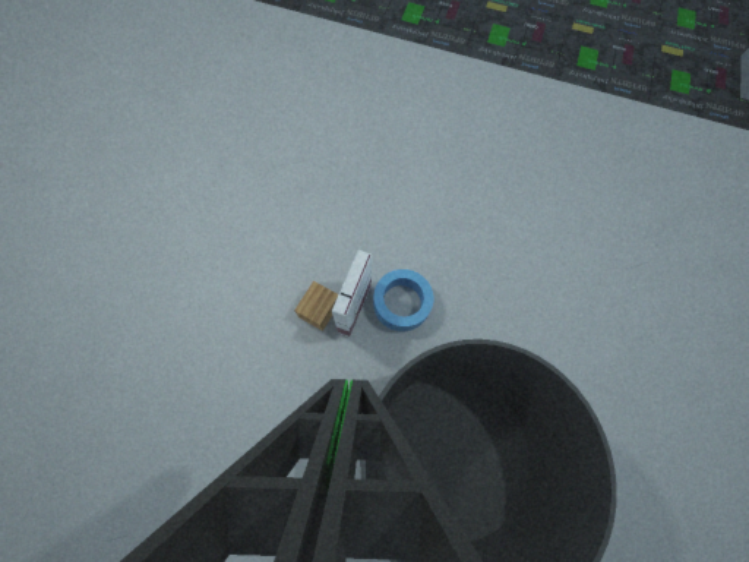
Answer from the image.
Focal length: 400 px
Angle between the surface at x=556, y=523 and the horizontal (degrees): 86
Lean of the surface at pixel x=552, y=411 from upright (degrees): 3
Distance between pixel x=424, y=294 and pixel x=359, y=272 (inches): 2.8
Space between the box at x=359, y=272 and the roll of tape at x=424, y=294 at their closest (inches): 0.2
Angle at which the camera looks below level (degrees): 70
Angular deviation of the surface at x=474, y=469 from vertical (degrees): 90
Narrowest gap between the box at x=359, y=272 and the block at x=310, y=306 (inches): 0.3
